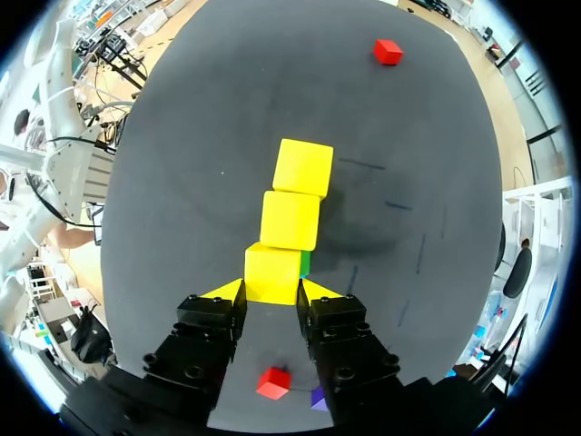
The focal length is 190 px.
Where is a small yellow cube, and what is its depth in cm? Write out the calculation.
Pixel: (270, 268)
Endpoints: (244, 271), (297, 276)
Apparent span = √((297 - 244)² + (276 - 271)²) = 53 px
Physical span ≈ 2.8 cm
Depth = focal length · physical span / apparent span = 190 · 2.8 / 53 = 10.0 cm
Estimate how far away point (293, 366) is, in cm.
18.2
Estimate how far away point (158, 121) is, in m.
0.22
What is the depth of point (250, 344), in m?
0.19
